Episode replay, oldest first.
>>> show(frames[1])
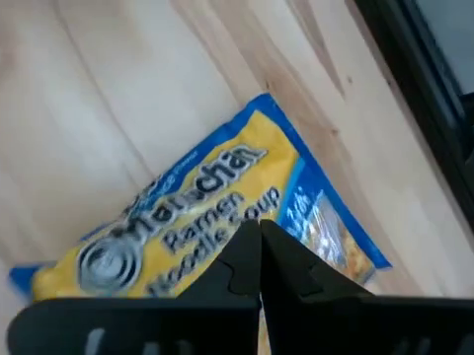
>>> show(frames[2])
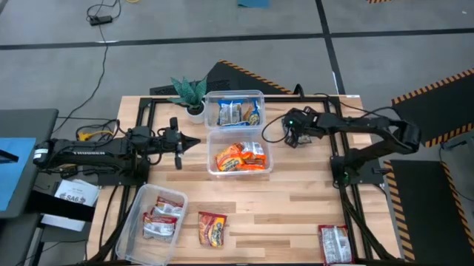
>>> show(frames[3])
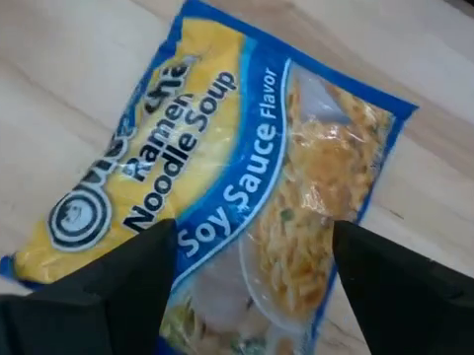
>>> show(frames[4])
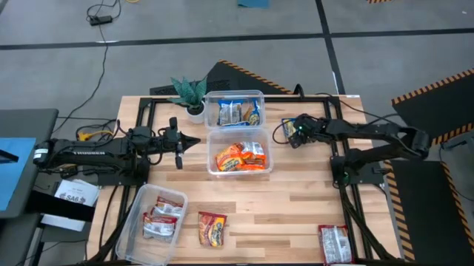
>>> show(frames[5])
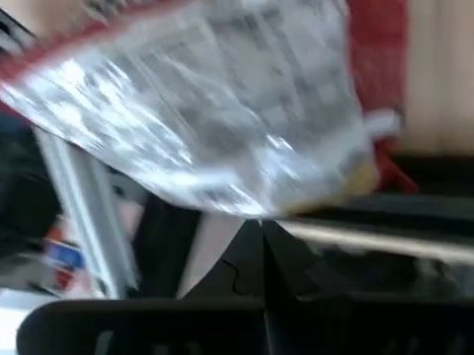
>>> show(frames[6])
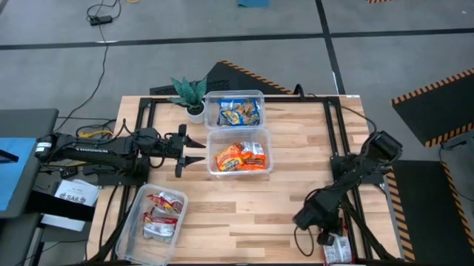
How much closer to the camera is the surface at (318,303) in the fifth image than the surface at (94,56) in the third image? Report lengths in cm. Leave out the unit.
10.0
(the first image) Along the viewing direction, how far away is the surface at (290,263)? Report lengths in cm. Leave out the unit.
7.4
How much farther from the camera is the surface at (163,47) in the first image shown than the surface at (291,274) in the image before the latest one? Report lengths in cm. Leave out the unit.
9.5
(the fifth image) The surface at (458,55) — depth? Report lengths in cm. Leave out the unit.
8.5
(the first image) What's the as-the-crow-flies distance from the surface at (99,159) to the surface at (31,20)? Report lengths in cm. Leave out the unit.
6.9
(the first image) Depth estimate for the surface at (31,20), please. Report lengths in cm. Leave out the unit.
14.2
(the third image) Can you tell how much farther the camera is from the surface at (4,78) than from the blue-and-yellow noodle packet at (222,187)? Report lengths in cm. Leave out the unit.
3.2
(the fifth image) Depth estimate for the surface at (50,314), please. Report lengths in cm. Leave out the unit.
3.3
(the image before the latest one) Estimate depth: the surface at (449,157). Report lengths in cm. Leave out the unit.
12.5
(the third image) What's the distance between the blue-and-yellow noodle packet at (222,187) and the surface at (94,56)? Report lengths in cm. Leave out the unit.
10.0
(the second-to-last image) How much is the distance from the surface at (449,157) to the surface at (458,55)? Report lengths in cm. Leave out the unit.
5.3
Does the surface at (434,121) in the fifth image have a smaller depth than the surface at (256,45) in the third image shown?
Yes
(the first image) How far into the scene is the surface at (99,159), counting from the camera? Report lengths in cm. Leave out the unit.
14.6
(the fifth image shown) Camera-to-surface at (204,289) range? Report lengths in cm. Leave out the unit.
6.1
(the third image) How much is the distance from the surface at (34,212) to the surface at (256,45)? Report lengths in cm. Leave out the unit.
12.1
